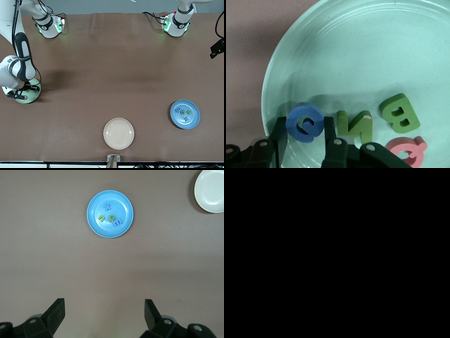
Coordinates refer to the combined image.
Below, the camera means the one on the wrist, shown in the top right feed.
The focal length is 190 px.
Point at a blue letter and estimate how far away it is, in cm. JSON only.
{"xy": [305, 123], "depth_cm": 14.2}
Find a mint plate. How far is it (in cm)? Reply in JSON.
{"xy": [365, 37], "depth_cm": 14.8}
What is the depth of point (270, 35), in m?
0.157
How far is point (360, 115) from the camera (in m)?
0.161
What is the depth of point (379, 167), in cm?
9.4
